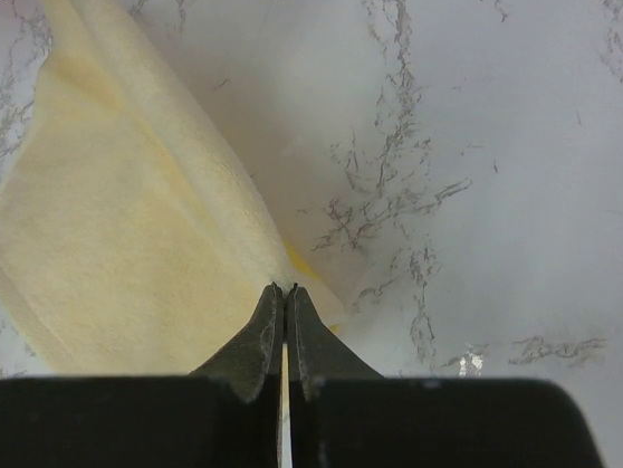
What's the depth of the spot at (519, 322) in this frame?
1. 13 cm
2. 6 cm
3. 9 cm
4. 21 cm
4. 21 cm
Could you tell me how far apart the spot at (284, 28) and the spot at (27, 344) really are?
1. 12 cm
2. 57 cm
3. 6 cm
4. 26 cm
4. 26 cm
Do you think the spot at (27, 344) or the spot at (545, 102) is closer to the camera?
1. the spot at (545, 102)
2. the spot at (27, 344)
1. the spot at (545, 102)
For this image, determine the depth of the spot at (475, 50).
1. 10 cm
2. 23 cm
2. 23 cm
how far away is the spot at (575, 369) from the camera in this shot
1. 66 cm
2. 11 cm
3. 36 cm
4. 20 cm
4. 20 cm
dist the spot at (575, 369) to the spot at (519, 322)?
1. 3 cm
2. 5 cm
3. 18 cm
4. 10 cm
1. 3 cm
